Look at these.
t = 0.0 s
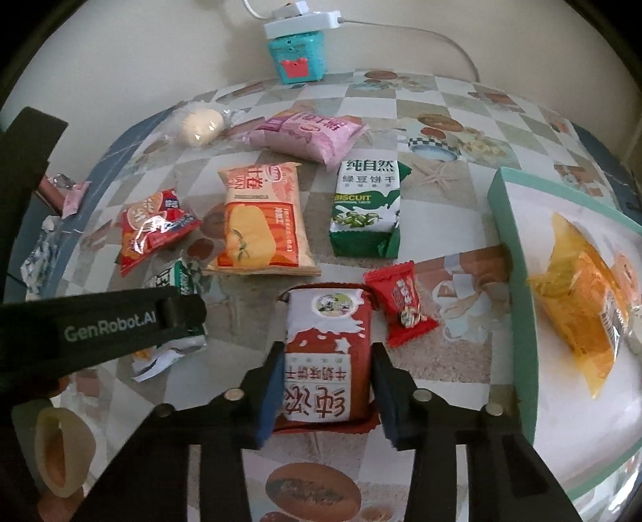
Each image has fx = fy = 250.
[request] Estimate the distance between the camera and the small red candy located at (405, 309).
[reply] 121 mm.
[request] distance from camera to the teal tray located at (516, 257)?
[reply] 115 mm.
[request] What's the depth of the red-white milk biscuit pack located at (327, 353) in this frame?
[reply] 106 mm.
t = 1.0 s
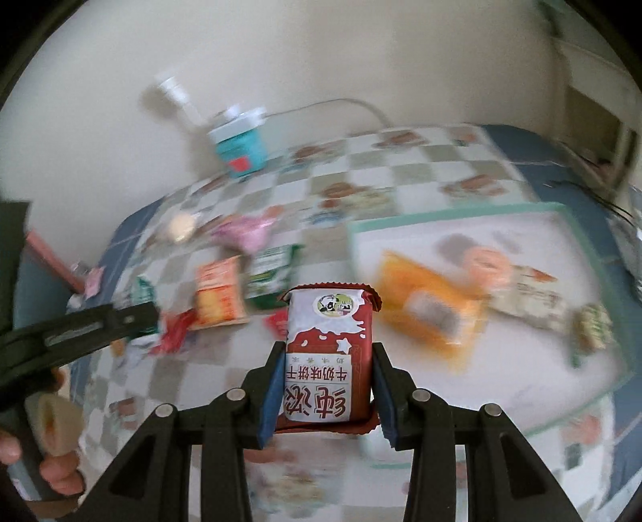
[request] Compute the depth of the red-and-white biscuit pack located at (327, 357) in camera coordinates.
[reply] 106 mm.
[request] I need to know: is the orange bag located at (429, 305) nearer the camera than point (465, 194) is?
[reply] Yes.
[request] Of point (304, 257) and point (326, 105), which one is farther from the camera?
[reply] Point (326, 105).
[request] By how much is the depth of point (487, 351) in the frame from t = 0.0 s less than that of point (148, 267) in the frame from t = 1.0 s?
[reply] 285 mm.
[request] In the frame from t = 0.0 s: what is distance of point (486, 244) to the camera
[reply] 145 mm.
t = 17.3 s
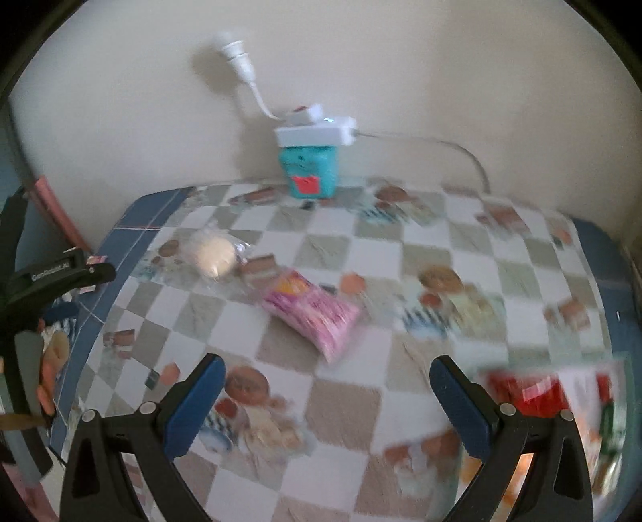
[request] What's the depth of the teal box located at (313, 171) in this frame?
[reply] 341 mm.
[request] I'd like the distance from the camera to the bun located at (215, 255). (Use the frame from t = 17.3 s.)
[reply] 296 mm.
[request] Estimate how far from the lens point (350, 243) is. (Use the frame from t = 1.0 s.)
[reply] 289 mm.
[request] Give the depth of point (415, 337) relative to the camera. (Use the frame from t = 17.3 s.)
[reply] 235 mm.
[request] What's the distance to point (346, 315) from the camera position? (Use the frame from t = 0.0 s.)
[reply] 113 mm.
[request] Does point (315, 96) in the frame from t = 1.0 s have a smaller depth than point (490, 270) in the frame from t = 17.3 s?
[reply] No.
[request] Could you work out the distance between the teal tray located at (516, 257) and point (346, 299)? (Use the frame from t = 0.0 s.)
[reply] 108 mm.
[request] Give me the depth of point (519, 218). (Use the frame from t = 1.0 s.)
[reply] 230 mm.
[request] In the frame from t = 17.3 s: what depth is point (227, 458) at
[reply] 182 mm.
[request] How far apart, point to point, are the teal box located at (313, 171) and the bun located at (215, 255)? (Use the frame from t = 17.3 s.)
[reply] 186 mm.
